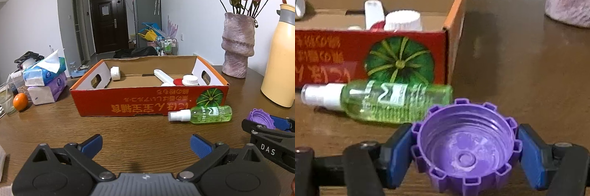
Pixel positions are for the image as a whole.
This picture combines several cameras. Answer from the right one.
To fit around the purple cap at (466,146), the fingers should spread 5 centimeters.
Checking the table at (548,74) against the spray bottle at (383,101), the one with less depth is the spray bottle.
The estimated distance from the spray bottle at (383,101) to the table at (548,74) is 18 centimeters.
